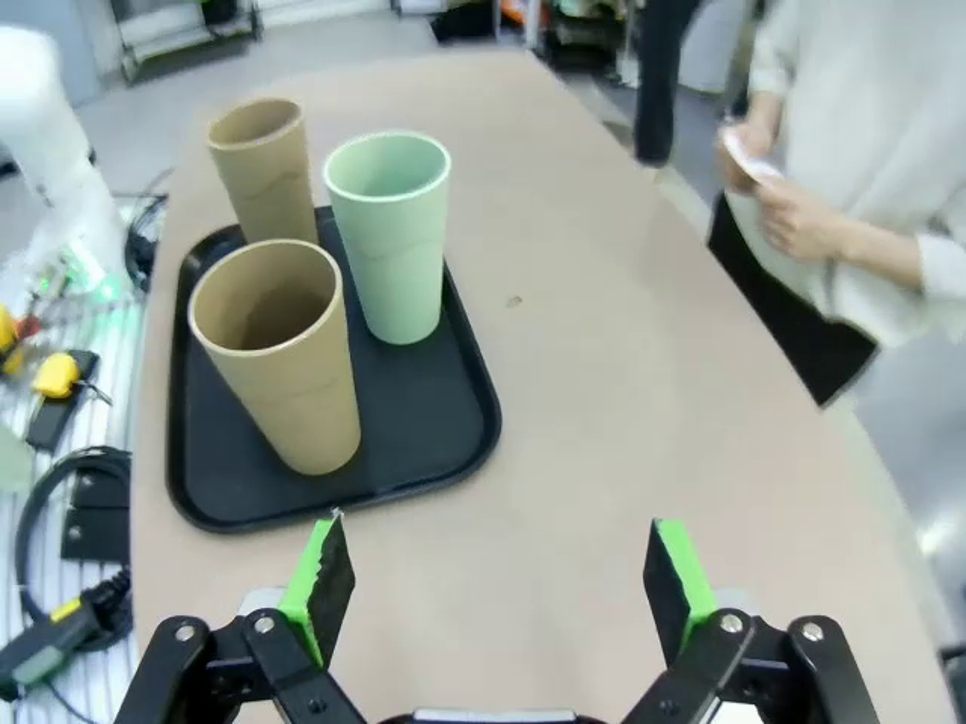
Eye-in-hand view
If the mint cup at (387,180) had to go to where the tan cup at (266,309) is, what would the move be in the camera's left/right, up/down and forward/back directions? Report lengths in cm. Positive means right and up and forward. Format: JSON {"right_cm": -6.6, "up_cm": -10.8, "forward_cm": -6.4}
Answer right or left: where is the tan cup at (266,309) relative to the tray at (427,395) in the photo? Format: JSON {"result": "left"}
In the image, should the mint cup at (387,180) move up or down to reach the tray at (427,395)? Format: JSON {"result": "down"}
Estimate the width of the mint cup at (387,180): is it below 4 cm? Format: JSON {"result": false}
